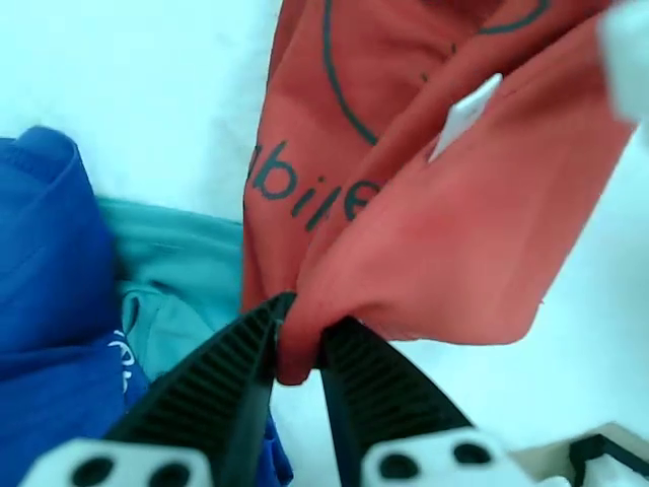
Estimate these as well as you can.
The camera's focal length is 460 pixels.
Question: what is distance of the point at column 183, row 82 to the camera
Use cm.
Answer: Roughly 18.6 cm.

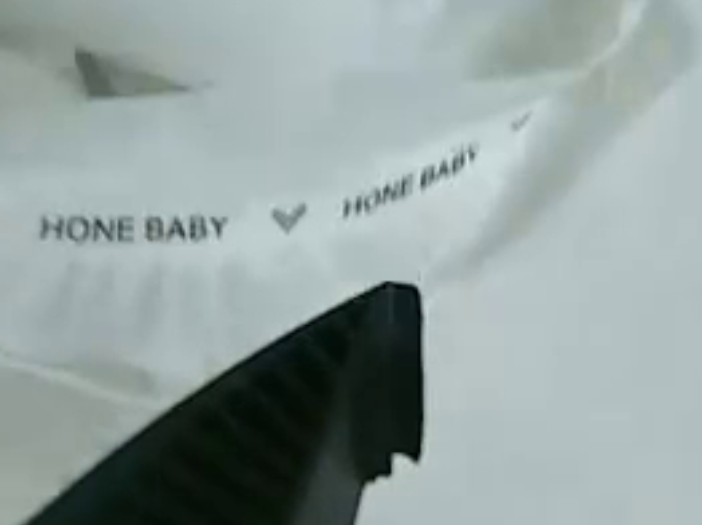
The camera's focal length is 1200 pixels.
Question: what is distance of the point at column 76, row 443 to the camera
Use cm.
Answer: Roughly 23.6 cm.

